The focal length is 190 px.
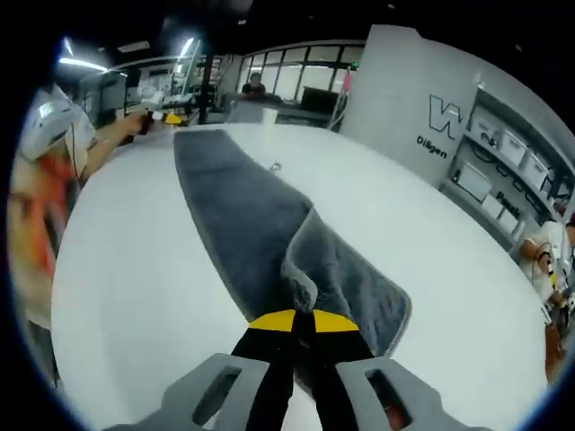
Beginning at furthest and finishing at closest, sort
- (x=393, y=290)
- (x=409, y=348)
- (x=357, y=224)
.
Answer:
(x=357, y=224)
(x=393, y=290)
(x=409, y=348)

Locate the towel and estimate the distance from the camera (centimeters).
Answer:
(243,215), 25.6 centimeters

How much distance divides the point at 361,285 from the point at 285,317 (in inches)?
5.27

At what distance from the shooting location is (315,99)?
10.795ft

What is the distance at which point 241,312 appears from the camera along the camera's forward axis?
0.155 m

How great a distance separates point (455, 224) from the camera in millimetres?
449

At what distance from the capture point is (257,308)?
158mm

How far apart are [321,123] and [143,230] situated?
9.710 feet

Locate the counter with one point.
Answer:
(135, 287)

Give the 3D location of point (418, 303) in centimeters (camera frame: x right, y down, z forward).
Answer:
(16.0, 10.5, 20.0)

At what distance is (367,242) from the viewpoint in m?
0.278

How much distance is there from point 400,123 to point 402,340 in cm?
274.4

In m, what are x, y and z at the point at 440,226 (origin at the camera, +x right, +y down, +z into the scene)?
(0.382, 0.008, 0.404)

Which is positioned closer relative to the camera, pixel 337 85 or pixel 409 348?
pixel 409 348

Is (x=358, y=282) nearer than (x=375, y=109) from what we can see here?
Yes

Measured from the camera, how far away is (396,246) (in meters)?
0.288

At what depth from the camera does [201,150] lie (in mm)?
423

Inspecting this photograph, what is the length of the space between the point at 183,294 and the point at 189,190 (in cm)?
19.0

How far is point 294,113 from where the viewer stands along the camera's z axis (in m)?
2.277
